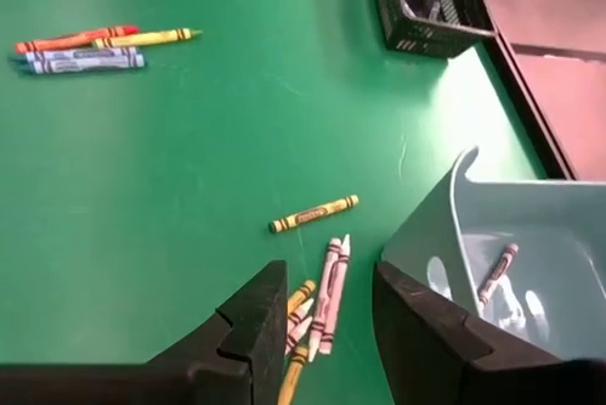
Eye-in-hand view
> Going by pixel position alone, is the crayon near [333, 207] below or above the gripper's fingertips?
Above.
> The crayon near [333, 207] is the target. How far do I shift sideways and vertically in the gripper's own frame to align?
Right: 0.016 m, then down: 0.050 m.
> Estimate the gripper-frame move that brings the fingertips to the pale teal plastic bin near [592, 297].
Right: 0.265 m, then down: 0.146 m, then forward: 0.225 m.
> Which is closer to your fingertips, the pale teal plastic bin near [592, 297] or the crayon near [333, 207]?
The crayon.
